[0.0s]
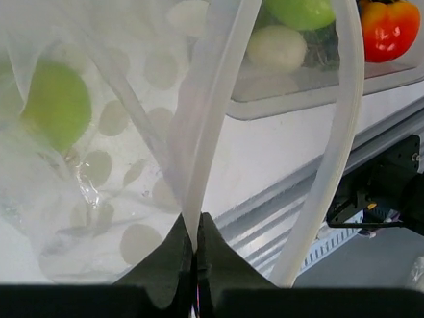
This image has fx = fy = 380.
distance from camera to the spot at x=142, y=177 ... 37.5 centimetres
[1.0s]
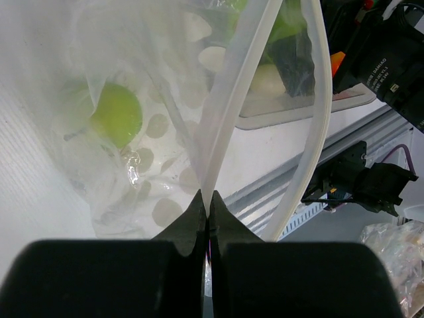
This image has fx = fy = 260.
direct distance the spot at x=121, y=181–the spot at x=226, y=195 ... 17.9 centimetres
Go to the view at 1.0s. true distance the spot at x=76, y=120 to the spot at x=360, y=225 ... 73.2 centimetres
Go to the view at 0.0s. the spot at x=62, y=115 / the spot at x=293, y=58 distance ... 22.3 centimetres
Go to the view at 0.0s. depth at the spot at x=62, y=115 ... 31.4 centimetres
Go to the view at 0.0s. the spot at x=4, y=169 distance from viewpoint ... 30.7 centimetres
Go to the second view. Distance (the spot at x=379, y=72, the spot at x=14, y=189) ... 38.8 centimetres
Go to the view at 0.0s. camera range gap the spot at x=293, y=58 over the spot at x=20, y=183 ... 5.4 centimetres
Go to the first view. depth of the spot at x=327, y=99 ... 35.6 centimetres
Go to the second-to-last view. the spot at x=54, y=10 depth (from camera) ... 29.4 centimetres
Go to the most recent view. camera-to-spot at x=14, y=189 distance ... 28.4 centimetres
